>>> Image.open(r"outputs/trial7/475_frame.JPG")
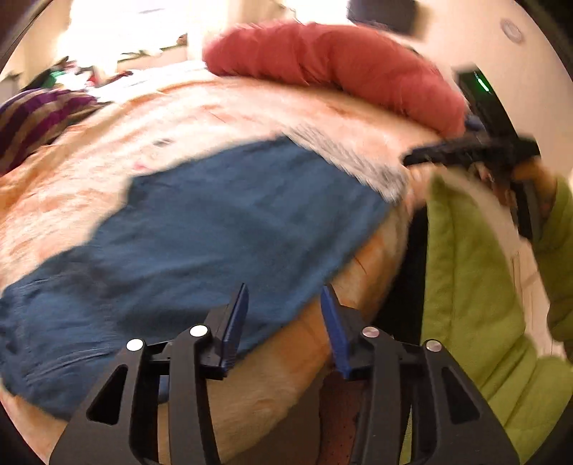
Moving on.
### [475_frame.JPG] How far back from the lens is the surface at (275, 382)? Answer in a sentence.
The surface at (275, 382) appears at a camera distance of 13.2 cm.

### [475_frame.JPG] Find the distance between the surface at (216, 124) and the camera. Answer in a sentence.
The range from the camera to the surface at (216, 124) is 37.8 cm.

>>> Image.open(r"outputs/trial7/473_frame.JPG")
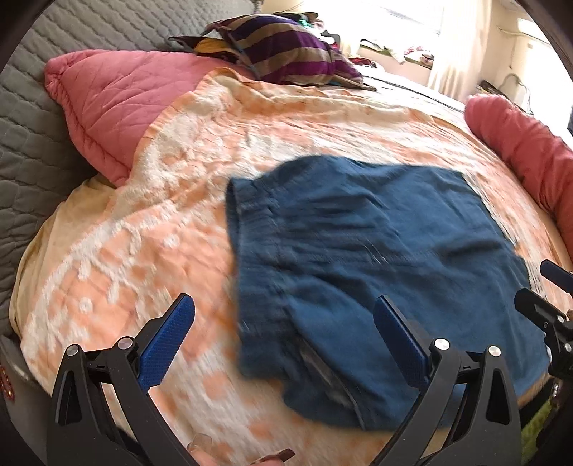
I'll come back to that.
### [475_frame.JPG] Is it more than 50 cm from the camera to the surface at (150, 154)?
nope

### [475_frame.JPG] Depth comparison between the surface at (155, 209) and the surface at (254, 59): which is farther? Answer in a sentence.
Comparing how far the surface at (155, 209) and the surface at (254, 59) are from the camera, the farther is the surface at (254, 59).

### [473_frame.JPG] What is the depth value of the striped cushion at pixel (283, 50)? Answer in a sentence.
The striped cushion at pixel (283, 50) lies at roughly 43.9 cm from the camera.

